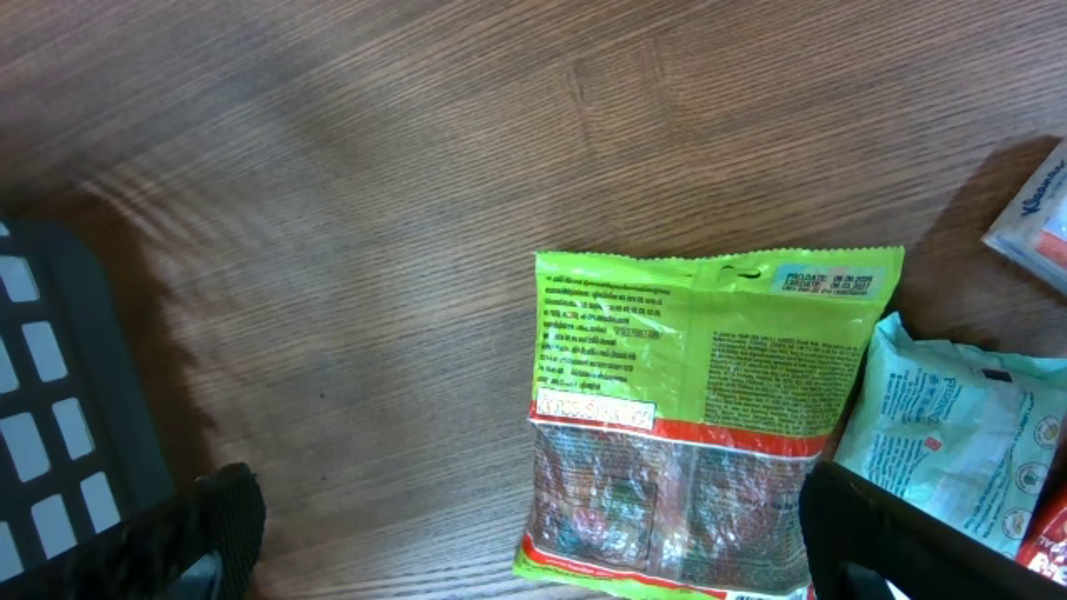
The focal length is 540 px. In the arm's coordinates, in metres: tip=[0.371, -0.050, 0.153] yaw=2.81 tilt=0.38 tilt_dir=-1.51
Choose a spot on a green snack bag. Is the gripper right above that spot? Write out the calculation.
Green snack bag: at (702, 350)
Going straight down, the gripper lands at: (583, 349)
Error right in the picture ~ 0.048 m
Error up in the picture ~ 0.002 m
Picture right, in the arm's axes = (cos(yaw), sin(yaw)) = (cos(2.81), sin(2.81)) = (-0.946, 0.326)
Picture up, in the arm's axes = (-sin(yaw), cos(yaw)) = (-0.326, -0.946)
Move = error right * picture right + error up * picture up = 0.048 * (-0.946, 0.326) + 0.002 * (-0.326, -0.946) = (-0.046, 0.014) m
Target = tip + move = (0.371, -0.050) + (-0.046, 0.014) = (0.325, -0.036) m
Length of the move = sqrt((-0.046)**2 + 0.014**2) = 0.048 m
Lined up (within 0.02 m)? 0.048 >= 0.02, so no
